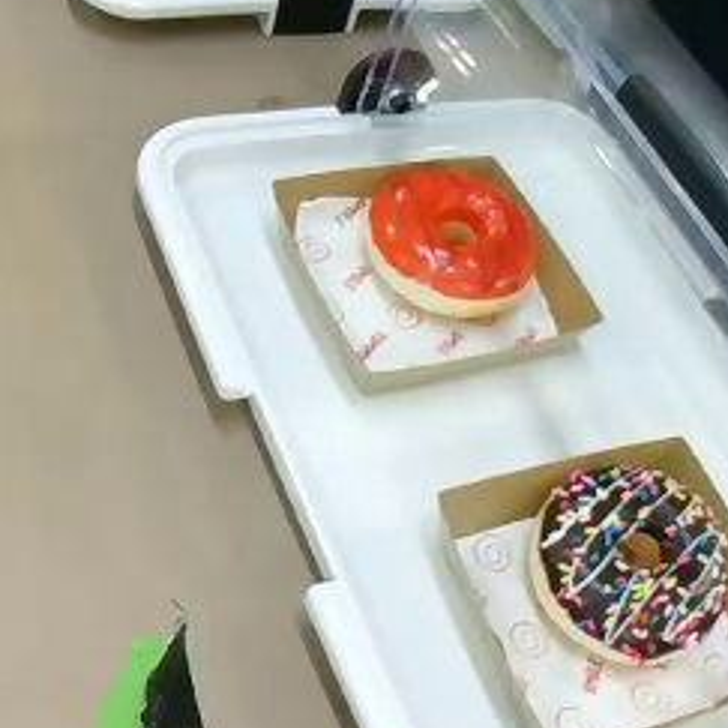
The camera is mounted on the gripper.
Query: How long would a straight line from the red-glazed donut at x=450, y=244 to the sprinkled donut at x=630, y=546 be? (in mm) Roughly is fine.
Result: 189
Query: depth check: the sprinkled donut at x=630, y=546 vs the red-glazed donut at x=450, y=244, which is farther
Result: red-glazed donut
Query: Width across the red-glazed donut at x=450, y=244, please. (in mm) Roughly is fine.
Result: 89
